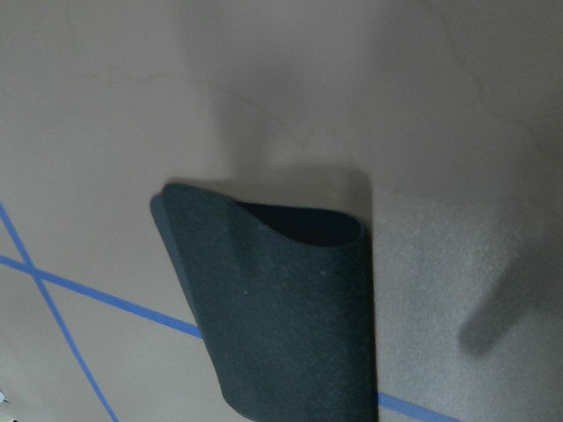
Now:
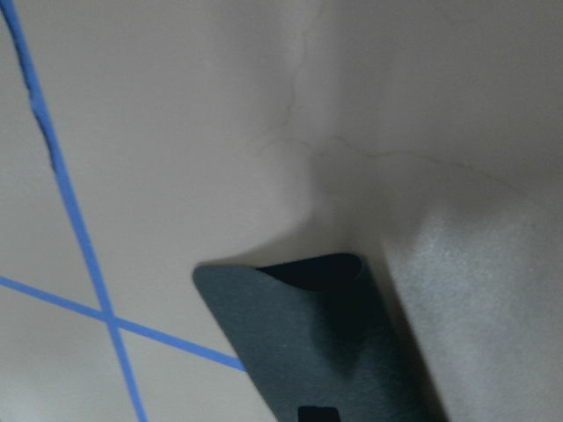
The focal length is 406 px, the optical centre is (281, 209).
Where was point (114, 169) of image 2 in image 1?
[2, 124]
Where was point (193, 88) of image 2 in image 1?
[24, 38]
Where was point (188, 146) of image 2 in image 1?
[39, 93]
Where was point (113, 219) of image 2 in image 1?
[16, 172]
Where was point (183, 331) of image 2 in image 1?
[95, 276]
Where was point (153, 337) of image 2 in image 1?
[77, 286]
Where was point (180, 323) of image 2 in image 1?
[90, 269]
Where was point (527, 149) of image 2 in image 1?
[250, 50]
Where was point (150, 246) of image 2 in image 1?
[47, 195]
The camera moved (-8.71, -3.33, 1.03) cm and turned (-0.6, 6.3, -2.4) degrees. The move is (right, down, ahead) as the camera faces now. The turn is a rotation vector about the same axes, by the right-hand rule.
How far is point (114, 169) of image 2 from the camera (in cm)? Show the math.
Match in image 1: (2, 124)
Lens distortion: small
Without the rotation = (2, 124) rotated by (0.6, -6.3, 2.4) degrees = (-66, 98)
Disparity in x = -66 - 114 = -180 px
Pixels from centre = -66 - 281 = -347 px
Depth = (focal length · move right - pixels from centre · move ahead) / disparity = (406 · (-8.71) - (-347) · 1.03) / (-180) = (-3536.26 - (-357.41)) / (-180) = -3178.85 / (-180) = 17.7 cm
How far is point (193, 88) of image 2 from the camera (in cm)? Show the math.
Match in image 1: (24, 38)
Lens distortion: small
Without the rotation = (24, 38) rotated by (0.6, -6.3, 2.4) degrees = (-37, 6)
Disparity in x = -37 - 193 = -230 px
Pixels from centre = -37 - 281 = -318 px
Depth = (focal length · move right - pixels from centre · move ahead) / disparity = (406 · (-8.71) - (-318) · 1.03) / (-230) = (-3536.26 - (-327.54)) / (-230) = -3208.72 / (-230) = 14.0 cm
